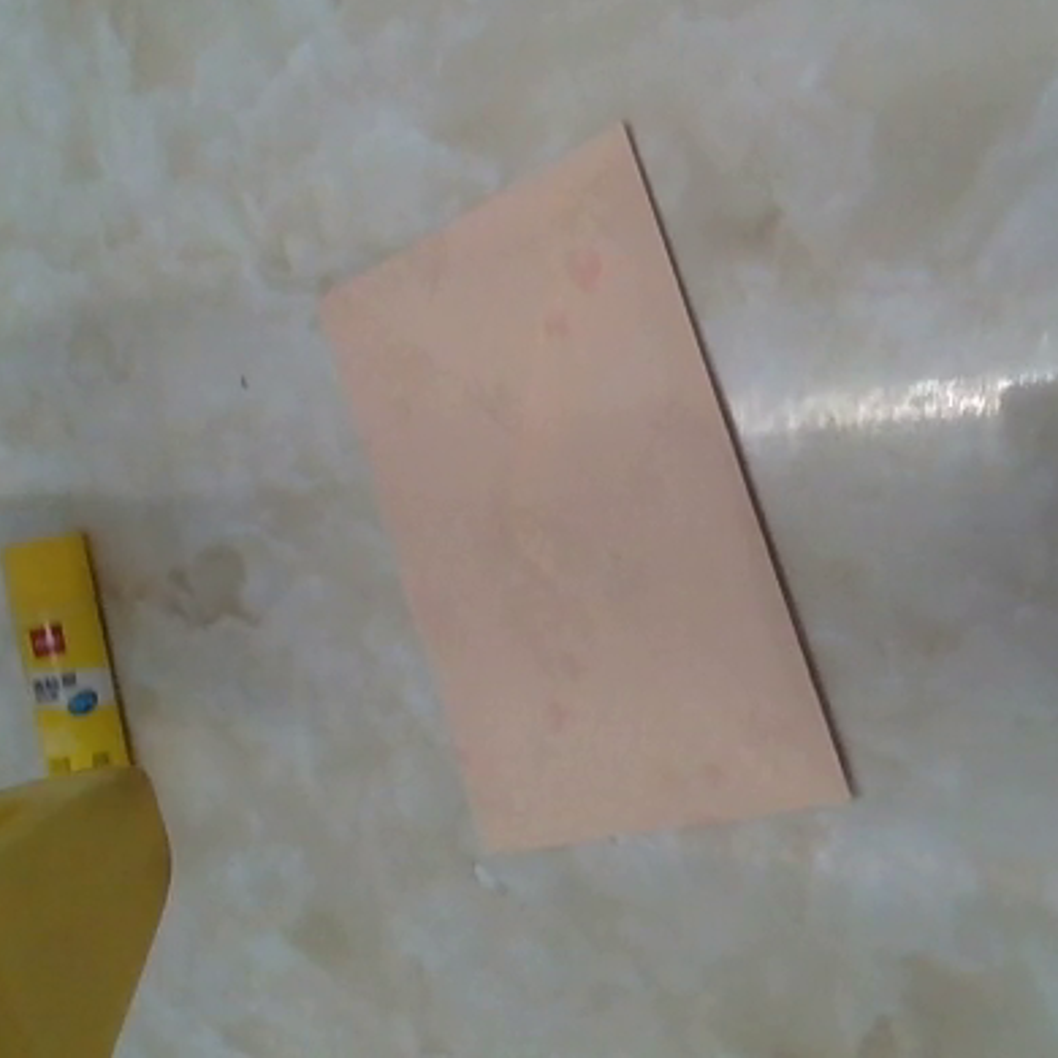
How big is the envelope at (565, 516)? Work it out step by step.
Real size: about 16.1 cm
Endpoints: (464, 214), (669, 827)
Size in the image = sqrt((669 - 464)^2 + (827 - 214)^2) = 646 px
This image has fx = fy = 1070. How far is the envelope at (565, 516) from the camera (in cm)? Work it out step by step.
Distance = focal length * real size / size in the image = 1070 * 16.1 / 646 = 26.7 cm
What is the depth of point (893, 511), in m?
0.225
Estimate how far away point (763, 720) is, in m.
0.243
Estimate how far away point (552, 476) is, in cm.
26.6
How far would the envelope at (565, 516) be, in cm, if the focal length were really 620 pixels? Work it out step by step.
Distance = focal length * real size / size in the image = 620 * 16.1 / 646 = 15.5 cm
